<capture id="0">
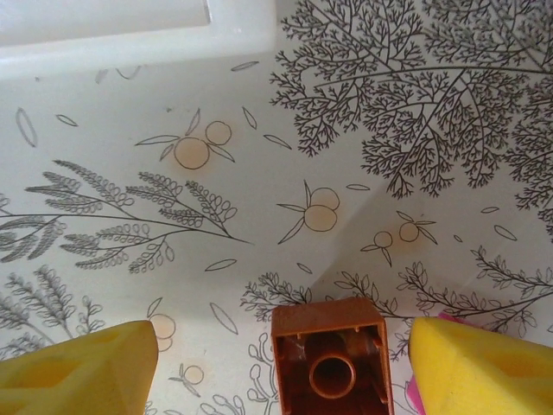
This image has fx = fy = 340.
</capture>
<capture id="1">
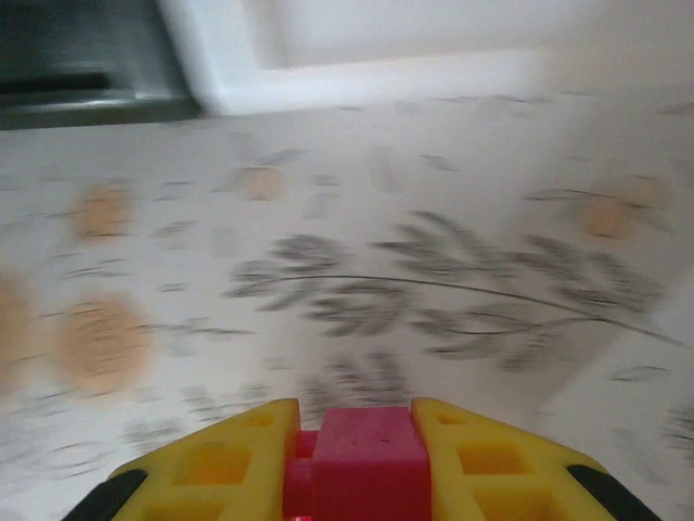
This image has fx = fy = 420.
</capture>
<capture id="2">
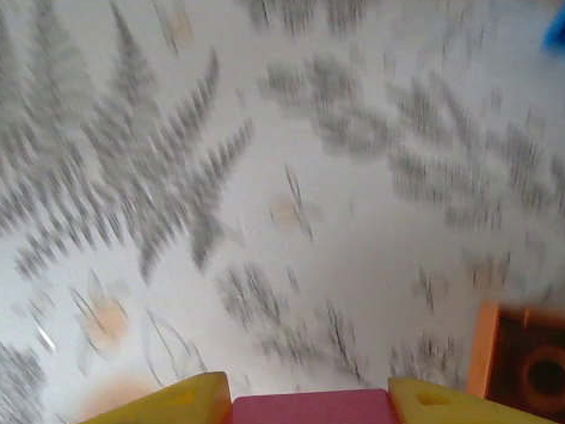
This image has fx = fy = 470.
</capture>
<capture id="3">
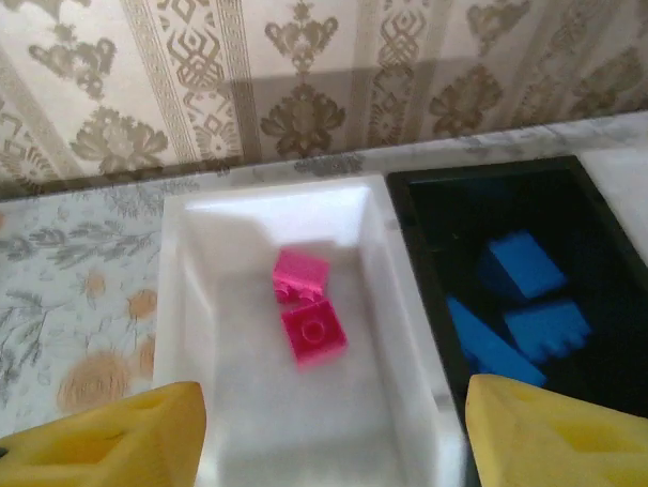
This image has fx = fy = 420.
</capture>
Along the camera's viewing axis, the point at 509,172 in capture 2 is 13.7 cm out.
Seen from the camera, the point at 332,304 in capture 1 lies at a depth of 11.1 cm.
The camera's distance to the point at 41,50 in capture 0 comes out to 7.6 cm.
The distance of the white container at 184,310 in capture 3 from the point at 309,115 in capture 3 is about 19.8 cm.
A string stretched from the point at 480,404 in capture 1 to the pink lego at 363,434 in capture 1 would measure 4.1 cm.
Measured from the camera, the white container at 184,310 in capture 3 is 19.8 cm away.
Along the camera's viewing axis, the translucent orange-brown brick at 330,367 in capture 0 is 9.9 cm out.
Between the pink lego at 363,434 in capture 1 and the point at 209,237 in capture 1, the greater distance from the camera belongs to the point at 209,237 in capture 1.
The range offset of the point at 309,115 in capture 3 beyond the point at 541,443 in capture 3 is 27.0 cm.
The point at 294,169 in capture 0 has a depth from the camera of 11.2 cm.
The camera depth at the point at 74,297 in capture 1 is 12.2 cm.
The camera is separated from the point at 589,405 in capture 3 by 7.3 cm.
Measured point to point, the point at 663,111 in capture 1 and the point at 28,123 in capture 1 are 15.3 cm apart.
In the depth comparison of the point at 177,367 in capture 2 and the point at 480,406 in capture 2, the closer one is the point at 480,406 in capture 2.
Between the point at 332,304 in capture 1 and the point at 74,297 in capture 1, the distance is 7.6 cm.
